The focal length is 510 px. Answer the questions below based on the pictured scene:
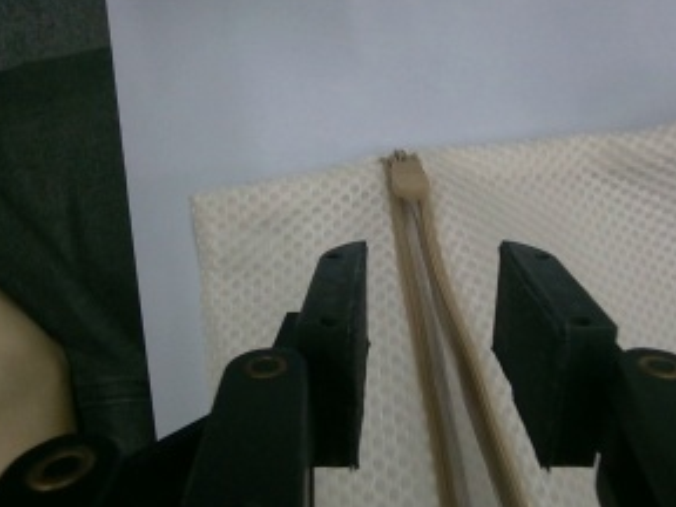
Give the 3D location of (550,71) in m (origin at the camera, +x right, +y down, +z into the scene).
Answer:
(0.078, -0.067, 0.180)

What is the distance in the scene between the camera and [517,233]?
0.164 meters

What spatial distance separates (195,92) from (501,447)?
0.492 ft

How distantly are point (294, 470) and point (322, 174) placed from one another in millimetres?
127

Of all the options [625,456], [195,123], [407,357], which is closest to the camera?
[625,456]

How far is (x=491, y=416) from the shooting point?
0.146m

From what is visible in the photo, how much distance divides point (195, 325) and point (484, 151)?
11.1 centimetres

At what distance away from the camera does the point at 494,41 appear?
18.2cm

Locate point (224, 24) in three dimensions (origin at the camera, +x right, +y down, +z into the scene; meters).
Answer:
(-0.039, -0.081, 0.184)

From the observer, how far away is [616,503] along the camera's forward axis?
61mm

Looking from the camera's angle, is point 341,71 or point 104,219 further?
point 104,219

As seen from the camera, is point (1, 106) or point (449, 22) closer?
point (449, 22)

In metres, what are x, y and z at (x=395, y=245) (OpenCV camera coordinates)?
(0.019, -0.003, 0.160)

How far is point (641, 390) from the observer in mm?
59

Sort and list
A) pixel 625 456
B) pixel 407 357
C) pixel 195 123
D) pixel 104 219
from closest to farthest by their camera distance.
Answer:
pixel 625 456
pixel 407 357
pixel 195 123
pixel 104 219

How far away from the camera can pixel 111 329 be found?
0.255 meters

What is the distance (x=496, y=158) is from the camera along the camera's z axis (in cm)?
17.1

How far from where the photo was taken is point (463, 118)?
17.6 cm

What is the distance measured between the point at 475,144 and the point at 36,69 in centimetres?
23.7

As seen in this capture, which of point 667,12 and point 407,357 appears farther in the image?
point 667,12

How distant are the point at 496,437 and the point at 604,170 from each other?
0.096m

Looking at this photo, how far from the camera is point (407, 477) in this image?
0.471 ft
